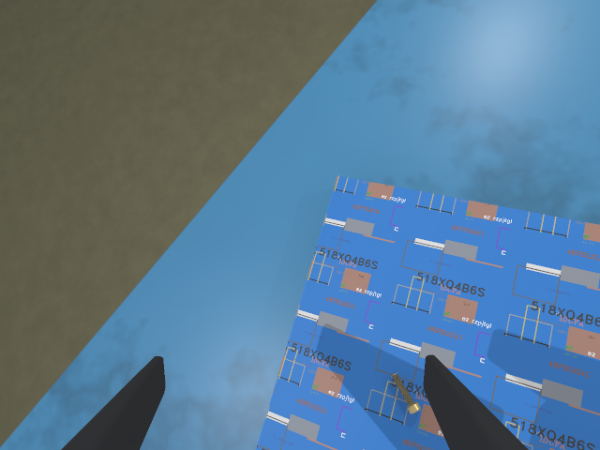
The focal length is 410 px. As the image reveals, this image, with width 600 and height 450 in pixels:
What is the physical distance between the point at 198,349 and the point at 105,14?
179.0 centimetres

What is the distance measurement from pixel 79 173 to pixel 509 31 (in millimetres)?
1471

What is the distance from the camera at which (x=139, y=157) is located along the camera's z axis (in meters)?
1.378

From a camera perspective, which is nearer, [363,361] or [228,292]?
[363,361]

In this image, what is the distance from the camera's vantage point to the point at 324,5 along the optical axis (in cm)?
136.0

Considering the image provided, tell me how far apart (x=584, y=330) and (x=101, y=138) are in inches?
60.98

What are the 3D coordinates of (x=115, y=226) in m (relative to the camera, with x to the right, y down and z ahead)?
(-0.601, 0.005, 1.323)

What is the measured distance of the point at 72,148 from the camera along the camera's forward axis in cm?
146.9

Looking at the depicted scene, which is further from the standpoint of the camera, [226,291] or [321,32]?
[321,32]

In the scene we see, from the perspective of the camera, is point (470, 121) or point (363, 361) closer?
point (363, 361)

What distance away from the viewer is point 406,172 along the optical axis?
0.272 metres

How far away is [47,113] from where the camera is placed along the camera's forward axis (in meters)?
1.553

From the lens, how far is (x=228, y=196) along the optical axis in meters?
0.302

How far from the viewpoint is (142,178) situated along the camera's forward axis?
53.14 inches

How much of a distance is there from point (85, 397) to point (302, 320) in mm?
171

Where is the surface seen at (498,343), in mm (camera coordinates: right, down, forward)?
(104, 62, 213)

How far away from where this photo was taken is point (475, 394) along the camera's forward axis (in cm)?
20.9

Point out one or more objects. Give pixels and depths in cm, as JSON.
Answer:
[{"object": "book", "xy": [449, 306], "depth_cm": 22.4}, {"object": "bolt", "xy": [406, 395], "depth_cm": 21.2}]
